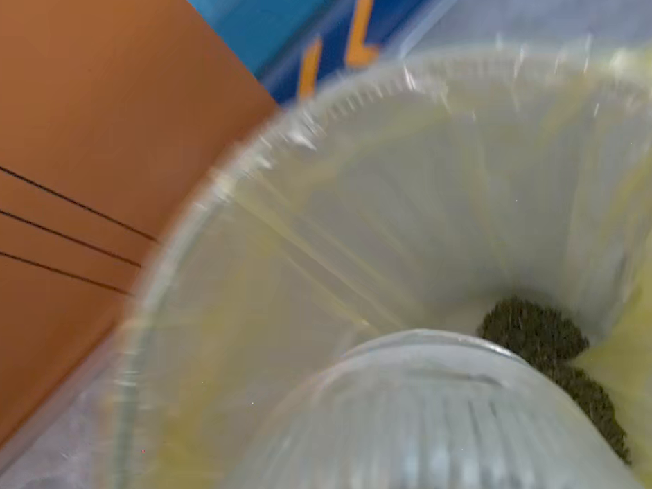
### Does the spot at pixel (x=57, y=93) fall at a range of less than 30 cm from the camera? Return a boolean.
false

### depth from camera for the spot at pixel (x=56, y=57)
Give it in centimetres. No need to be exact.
~43 cm

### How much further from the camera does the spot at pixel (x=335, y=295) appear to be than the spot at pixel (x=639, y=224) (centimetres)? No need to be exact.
~8 cm

